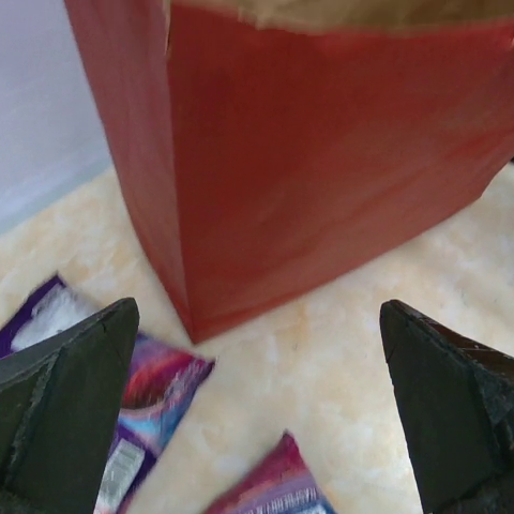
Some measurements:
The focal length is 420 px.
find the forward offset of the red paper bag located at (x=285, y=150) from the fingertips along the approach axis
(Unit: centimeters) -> 4.6 cm
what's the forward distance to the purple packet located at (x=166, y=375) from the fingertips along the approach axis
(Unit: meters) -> 0.041 m
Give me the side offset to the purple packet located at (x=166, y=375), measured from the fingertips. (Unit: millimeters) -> left: 63 mm
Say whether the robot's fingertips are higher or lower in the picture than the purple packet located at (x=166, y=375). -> higher
